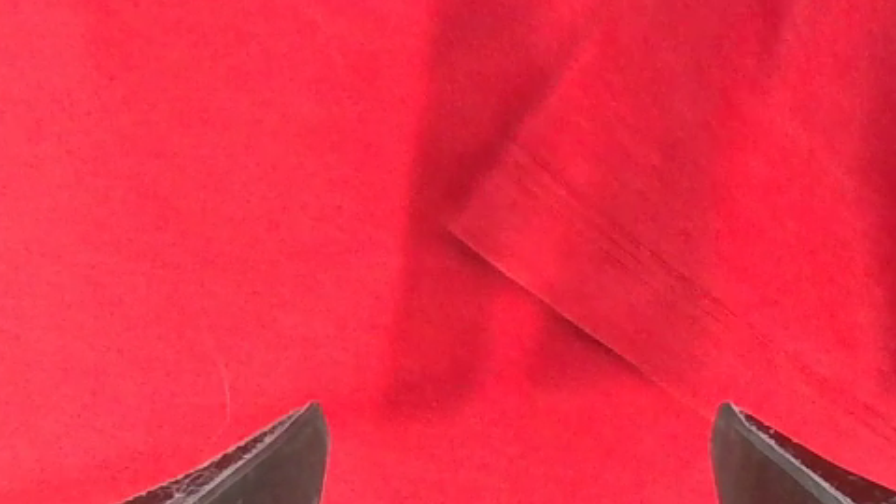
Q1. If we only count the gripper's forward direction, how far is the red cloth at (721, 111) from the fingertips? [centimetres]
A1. 7.1

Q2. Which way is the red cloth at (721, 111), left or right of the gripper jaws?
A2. right

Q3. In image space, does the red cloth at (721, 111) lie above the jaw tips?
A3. yes

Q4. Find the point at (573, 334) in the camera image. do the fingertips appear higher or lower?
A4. lower

